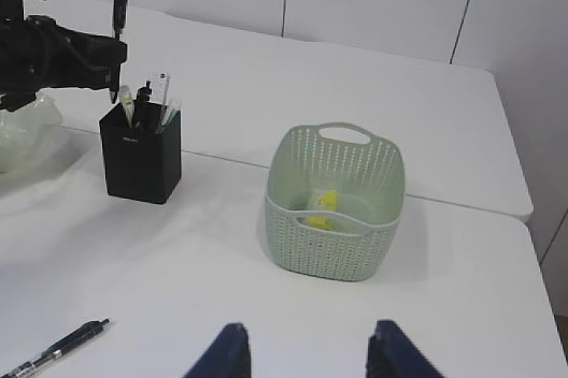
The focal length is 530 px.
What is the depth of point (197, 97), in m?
0.933
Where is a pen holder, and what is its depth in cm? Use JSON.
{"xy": [141, 158], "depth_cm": 63.5}
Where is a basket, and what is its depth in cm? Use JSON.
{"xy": [313, 165], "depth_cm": 72.0}
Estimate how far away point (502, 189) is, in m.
0.801
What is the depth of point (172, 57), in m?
1.059
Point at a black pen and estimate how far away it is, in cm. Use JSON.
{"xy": [93, 328], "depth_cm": 49.6}
